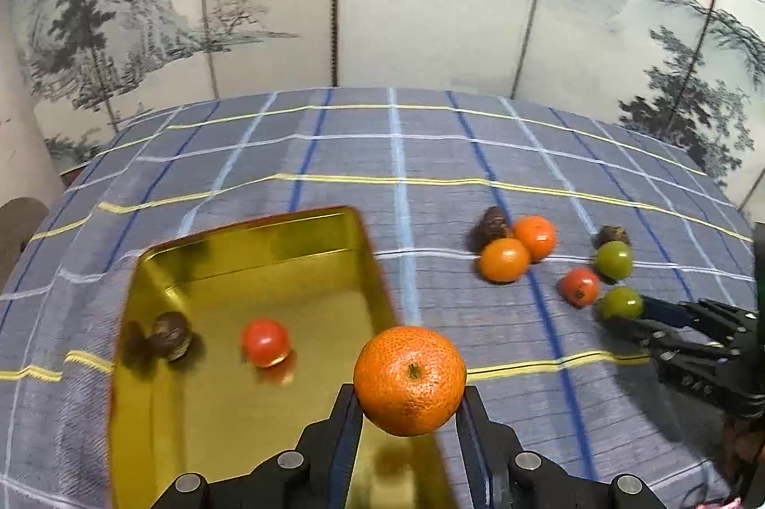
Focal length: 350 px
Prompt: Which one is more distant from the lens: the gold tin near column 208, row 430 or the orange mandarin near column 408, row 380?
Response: The more distant is the gold tin.

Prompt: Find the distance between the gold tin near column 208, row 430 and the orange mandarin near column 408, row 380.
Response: Estimated: 6.4 inches.

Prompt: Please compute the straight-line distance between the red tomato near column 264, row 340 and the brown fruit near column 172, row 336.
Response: Estimated: 2.9 inches.

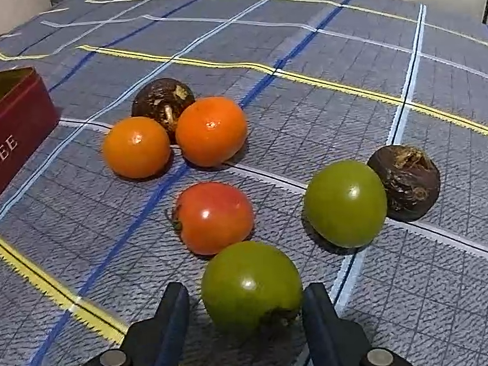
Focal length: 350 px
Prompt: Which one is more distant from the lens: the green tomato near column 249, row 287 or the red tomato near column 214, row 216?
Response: The more distant is the red tomato.

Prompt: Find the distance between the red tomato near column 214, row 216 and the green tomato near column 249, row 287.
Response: Estimated: 1.6 inches.

